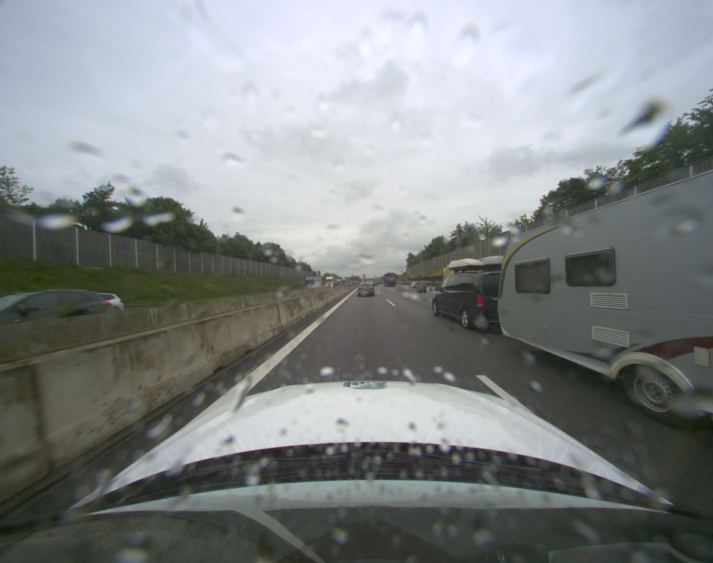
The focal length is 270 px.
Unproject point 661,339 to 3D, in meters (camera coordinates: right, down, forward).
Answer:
(3.10, 0.61, 2.75)

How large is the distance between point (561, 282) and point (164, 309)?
10911 mm

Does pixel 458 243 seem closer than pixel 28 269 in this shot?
No

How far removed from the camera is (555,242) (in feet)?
13.7

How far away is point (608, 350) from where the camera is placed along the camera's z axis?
10.9ft

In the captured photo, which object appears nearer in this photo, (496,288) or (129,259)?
(496,288)

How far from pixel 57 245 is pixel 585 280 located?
148 feet

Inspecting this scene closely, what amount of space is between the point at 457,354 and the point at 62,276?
39.5 metres

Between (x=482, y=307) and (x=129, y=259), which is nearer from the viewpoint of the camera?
(x=482, y=307)

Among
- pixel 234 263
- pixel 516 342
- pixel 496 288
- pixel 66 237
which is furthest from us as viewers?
pixel 234 263

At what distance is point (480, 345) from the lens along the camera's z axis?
6.27m

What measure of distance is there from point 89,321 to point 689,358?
10554mm

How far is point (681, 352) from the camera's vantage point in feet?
8.37

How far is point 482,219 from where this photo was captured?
56737 millimetres

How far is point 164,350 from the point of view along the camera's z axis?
3.52 metres

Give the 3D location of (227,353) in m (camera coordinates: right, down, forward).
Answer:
(-2.47, 1.34, 4.91)

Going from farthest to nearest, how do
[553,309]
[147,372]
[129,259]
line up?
[129,259] > [553,309] > [147,372]

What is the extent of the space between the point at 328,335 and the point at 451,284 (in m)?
5.12

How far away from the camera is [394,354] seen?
561cm

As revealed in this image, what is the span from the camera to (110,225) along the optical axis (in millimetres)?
38158

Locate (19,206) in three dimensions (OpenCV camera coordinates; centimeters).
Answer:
(-3437, -732, 2677)

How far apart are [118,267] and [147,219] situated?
10979mm

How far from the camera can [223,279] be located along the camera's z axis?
2308 inches
